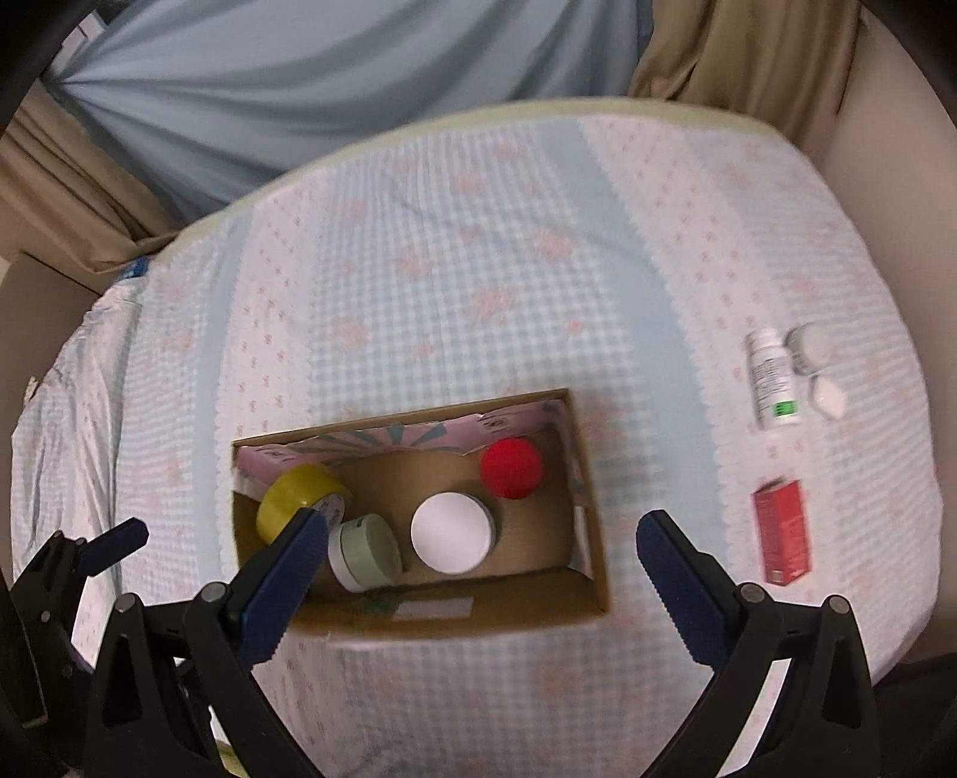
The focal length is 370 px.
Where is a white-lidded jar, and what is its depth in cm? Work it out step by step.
Pixel: (452, 533)
Opposite edges: (423, 502), (482, 562)
Span in pixels = sqrt((482 - 423)^2 + (562 - 502)^2) = 84 px
Real span: about 6.7 cm
Distance = focal length * real span / span in pixels = 370 * 6.7 / 84 = 29.5 cm
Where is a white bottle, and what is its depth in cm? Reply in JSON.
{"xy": [775, 377], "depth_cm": 27.7}
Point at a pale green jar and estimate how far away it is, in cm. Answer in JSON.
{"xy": [368, 548], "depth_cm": 27.5}
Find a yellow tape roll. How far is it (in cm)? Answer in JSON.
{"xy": [293, 497], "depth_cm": 27.4}
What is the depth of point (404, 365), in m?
0.381
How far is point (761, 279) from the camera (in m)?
0.336
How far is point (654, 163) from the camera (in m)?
0.397
